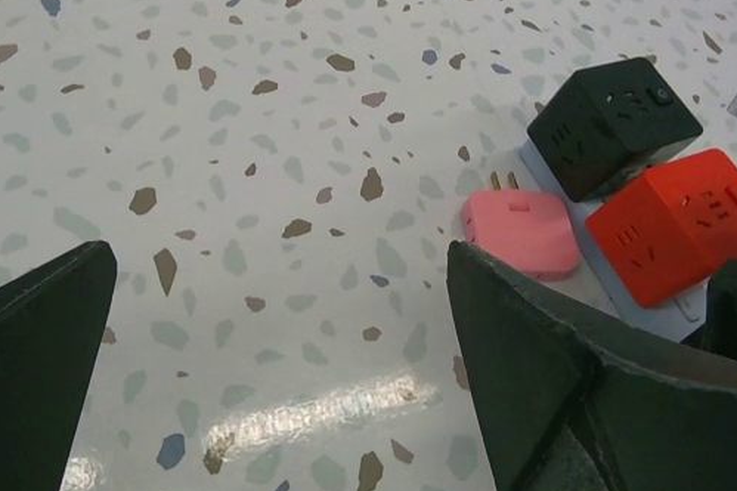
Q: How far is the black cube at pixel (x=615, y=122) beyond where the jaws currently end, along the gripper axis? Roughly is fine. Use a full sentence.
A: Projected onto the approach axis, the distance from the fingertips to the black cube at pixel (x=615, y=122) comes to 14 centimeters.
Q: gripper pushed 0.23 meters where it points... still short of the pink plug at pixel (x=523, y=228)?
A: No
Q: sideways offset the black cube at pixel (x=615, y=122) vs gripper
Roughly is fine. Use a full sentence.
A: The left/right displacement of the black cube at pixel (x=615, y=122) relative to the tool tip is 18 centimeters to the right.
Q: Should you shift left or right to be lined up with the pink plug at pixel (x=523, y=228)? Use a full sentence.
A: To line up with the pink plug at pixel (x=523, y=228), the gripper must shift right.
